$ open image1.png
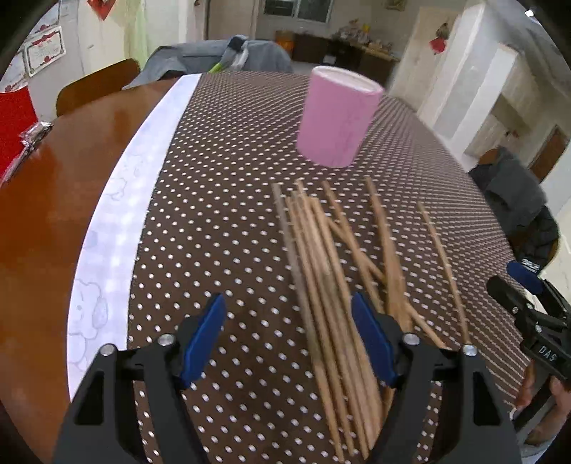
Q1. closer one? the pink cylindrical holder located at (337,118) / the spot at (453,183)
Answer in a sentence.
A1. I'd say the pink cylindrical holder located at (337,118).

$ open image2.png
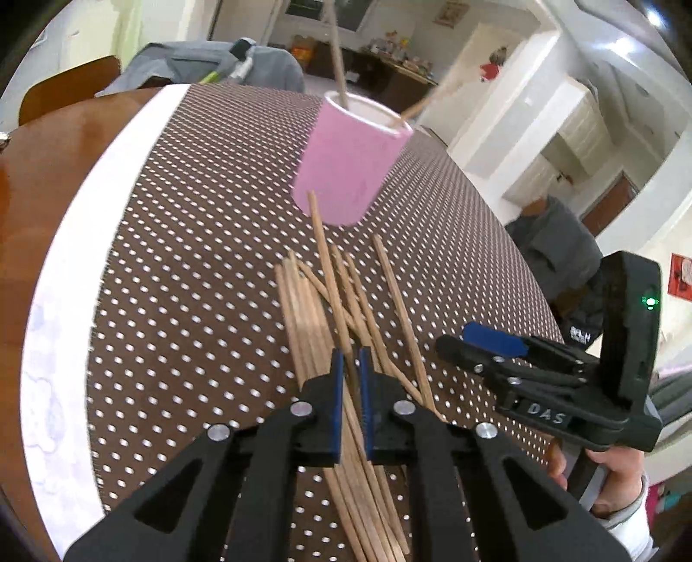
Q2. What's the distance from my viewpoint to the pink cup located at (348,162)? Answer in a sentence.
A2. That's 0.195 meters.

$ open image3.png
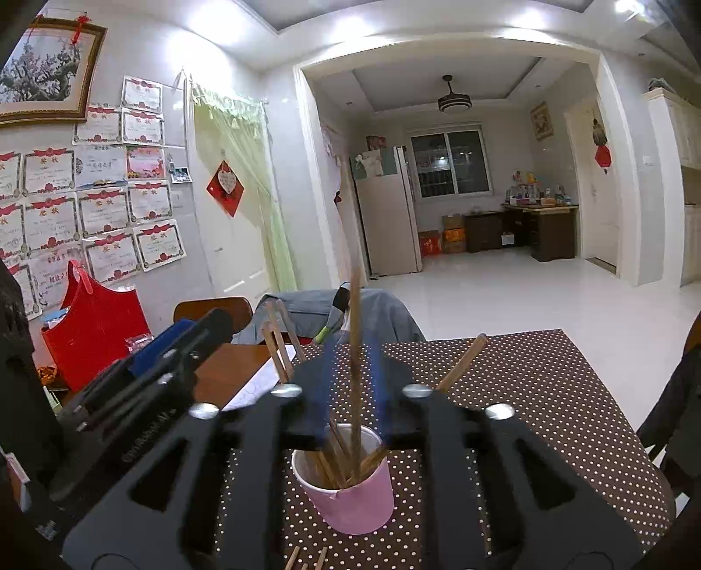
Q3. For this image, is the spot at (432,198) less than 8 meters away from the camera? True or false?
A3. True.

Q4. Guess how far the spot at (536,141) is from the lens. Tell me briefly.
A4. Somewhere near 3.266 meters.

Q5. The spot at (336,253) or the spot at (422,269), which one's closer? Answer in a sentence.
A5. Pretty sure it's the spot at (336,253).

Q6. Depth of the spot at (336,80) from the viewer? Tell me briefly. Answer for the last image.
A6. Roughly 2.571 meters from the viewpoint.

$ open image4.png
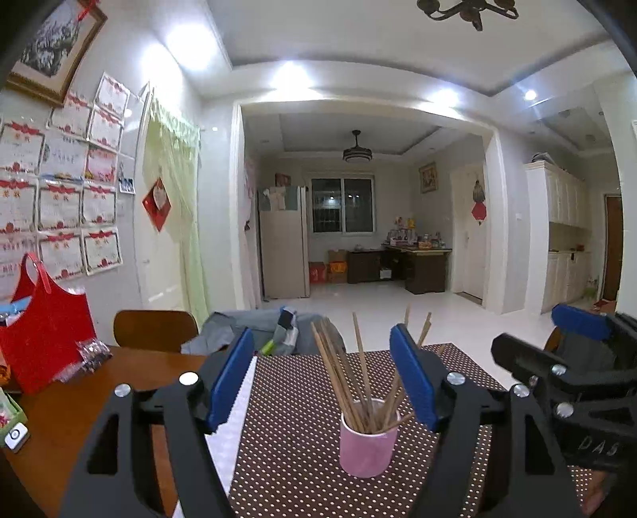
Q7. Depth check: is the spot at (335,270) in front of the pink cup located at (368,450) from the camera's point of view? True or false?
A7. False.

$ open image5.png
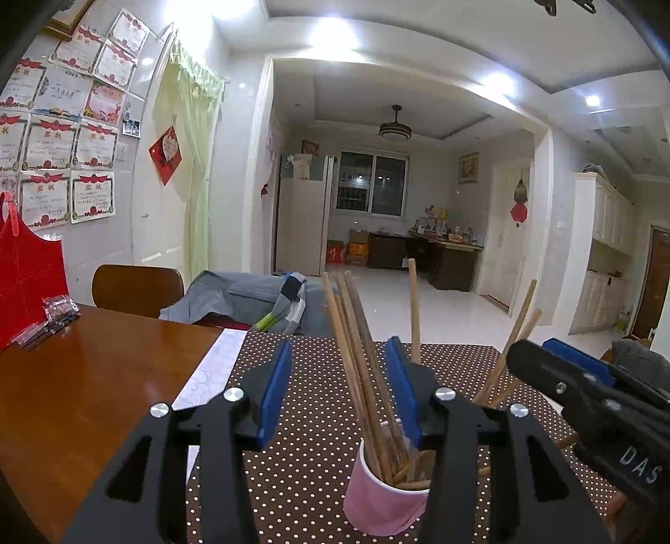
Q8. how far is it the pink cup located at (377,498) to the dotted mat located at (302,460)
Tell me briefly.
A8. About 0.141 meters apart.

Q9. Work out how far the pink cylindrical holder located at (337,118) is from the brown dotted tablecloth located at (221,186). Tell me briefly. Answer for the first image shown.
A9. Roughly 0.138 meters.

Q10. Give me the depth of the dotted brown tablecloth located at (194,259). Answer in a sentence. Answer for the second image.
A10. It's roughly 0.165 meters from the lens.

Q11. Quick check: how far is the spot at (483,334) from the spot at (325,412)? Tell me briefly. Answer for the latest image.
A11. Around 2.339 meters.

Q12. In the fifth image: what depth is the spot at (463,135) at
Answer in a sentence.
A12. It's roughly 3.325 meters from the lens.

